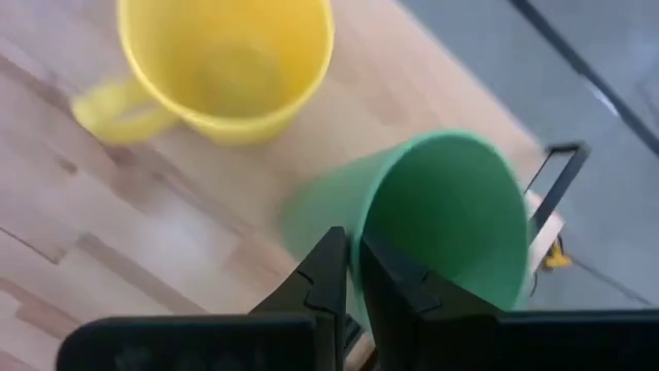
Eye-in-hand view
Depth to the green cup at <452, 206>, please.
160 mm
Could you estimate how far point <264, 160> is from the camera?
227 mm
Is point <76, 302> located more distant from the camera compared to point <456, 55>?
no
